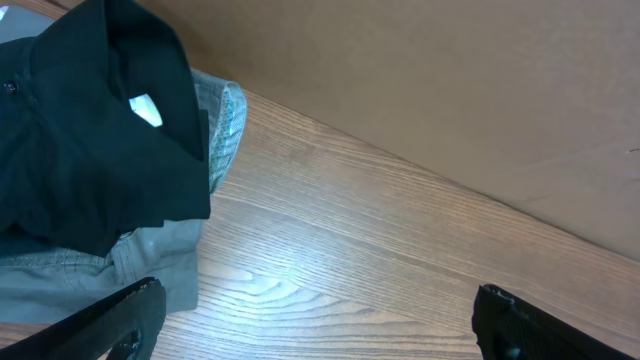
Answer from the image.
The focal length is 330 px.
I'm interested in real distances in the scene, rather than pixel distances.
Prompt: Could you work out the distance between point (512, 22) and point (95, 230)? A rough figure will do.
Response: Best guess: 0.41 metres.

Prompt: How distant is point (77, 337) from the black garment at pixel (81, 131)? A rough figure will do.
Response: That's roughly 0.27 metres.

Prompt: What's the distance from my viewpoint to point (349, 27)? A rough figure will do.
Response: Its depth is about 0.33 metres.

